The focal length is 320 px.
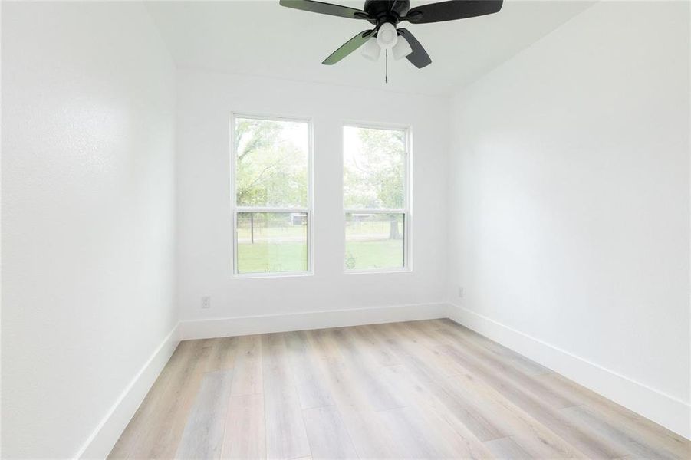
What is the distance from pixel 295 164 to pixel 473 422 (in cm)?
279

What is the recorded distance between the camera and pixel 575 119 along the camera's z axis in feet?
7.74

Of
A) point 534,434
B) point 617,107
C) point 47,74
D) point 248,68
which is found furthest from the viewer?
point 248,68

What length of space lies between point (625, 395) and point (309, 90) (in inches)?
143

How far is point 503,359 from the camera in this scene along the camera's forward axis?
8.88 ft

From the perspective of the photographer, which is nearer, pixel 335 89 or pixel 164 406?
pixel 164 406

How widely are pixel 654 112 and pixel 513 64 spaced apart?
1330 millimetres

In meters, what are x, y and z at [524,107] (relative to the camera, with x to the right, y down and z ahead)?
(1.59, -1.09, 2.81)

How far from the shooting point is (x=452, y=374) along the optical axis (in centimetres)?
245

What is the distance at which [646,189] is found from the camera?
1934 millimetres

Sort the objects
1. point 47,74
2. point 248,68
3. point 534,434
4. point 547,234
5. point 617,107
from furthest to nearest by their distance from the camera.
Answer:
point 248,68 > point 547,234 > point 617,107 > point 534,434 > point 47,74

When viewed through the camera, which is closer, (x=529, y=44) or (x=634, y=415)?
(x=634, y=415)

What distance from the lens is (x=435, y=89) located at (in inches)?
142

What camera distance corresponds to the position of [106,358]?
1.62 m

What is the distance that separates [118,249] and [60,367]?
71 centimetres

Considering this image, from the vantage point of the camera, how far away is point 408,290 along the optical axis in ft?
12.4

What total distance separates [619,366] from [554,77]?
216 cm

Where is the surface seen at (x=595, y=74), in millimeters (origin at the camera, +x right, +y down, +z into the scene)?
(1756, -1091, 2221)

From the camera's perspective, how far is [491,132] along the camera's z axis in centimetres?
319

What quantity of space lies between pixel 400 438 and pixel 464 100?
3377 mm

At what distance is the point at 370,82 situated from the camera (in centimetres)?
339

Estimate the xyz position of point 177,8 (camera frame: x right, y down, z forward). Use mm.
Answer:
(-1177, -1556, 2217)
